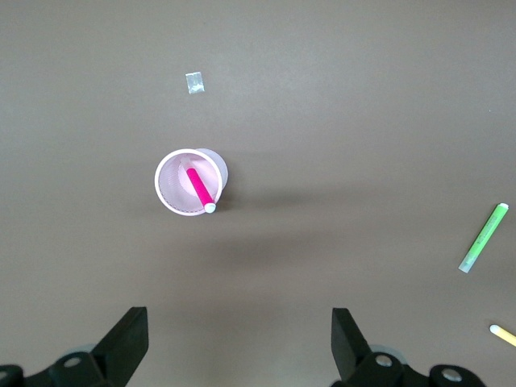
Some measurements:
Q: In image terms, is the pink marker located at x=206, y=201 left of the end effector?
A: yes
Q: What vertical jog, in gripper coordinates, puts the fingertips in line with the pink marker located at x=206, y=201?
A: It's 0.035 m up in the gripper's frame.
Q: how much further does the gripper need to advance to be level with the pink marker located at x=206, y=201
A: That'd be 0.250 m.
